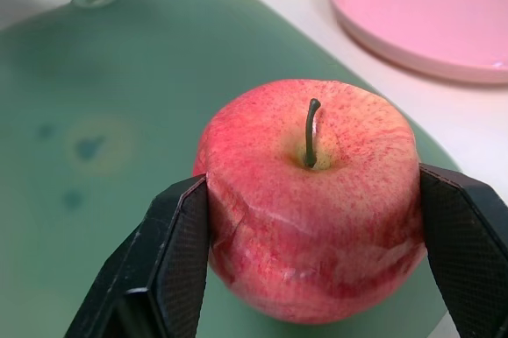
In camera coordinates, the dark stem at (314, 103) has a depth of 10 centimetres.
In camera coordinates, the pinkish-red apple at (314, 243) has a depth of 7 centimetres.
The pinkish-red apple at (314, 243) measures 5 centimetres across.
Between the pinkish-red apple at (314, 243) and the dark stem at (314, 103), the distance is 4 centimetres.
